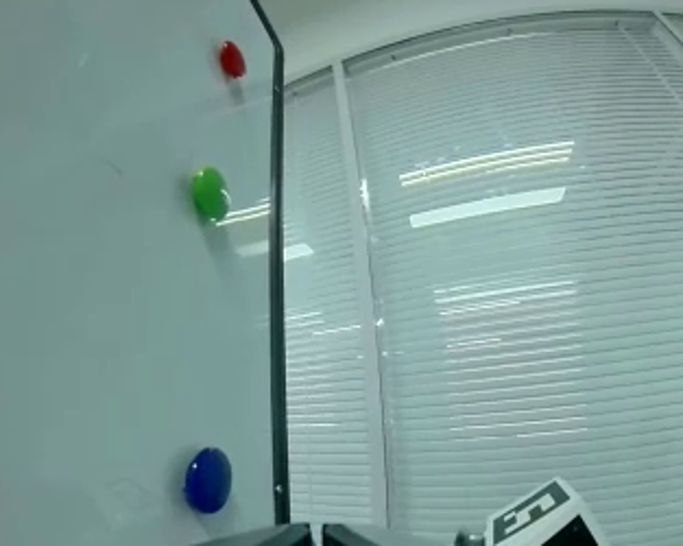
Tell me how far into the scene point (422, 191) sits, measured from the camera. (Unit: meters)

approximately 0.797 meters

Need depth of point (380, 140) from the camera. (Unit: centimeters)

approximately 89.7 centimeters

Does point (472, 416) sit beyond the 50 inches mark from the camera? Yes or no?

no

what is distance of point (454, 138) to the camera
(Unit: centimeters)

approximately 82.3 centimeters

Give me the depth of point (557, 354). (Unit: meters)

approximately 0.563 meters

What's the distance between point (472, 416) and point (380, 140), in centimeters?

approximately 71.7 centimeters

